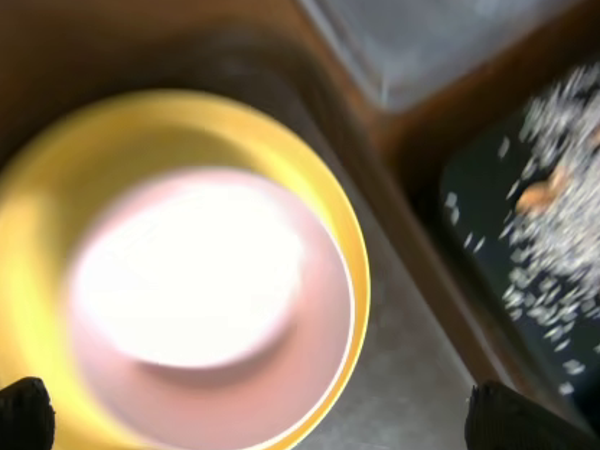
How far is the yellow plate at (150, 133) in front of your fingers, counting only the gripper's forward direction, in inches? ~6.7 in
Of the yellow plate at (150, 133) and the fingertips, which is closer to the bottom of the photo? The fingertips
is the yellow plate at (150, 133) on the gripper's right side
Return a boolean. False
